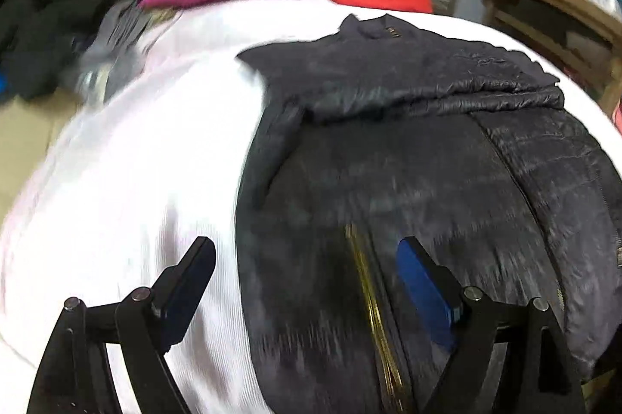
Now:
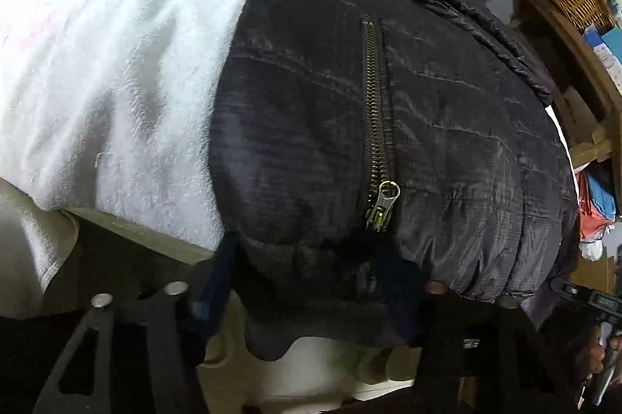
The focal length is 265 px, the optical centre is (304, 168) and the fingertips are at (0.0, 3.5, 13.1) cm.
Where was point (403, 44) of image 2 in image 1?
[392, 224]
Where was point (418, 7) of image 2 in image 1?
[397, 129]
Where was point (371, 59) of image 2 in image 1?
[367, 290]
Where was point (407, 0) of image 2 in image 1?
[382, 135]
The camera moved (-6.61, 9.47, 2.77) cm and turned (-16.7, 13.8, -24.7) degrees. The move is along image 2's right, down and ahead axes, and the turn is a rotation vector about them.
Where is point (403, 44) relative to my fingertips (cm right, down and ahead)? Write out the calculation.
In image 1: (392, 224)
Lens distortion: too large to triangulate
Depth ≈ 16.4 cm
Right of the camera ≈ 7.1 cm
Down from the camera ≈ -8.9 cm
From the fingertips = (right, down, depth) − fingertips = (7.1, -8.9, 16.4) − (0.0, 3.5, 13.1) = (7.1, -12.4, 3.3) cm
Between the fingers? no
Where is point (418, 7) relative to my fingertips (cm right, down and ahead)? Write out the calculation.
In image 1: (397, 129)
Lens distortion: too large to triangulate
Depth ≈ 21.9 cm
Right of the camera ≈ 11.8 cm
Down from the camera ≈ -16.8 cm
From the fingertips = (right, down, depth) − fingertips = (11.8, -16.8, 21.9) − (0.0, 3.5, 13.1) = (11.8, -20.3, 8.8) cm
Between the fingers? no
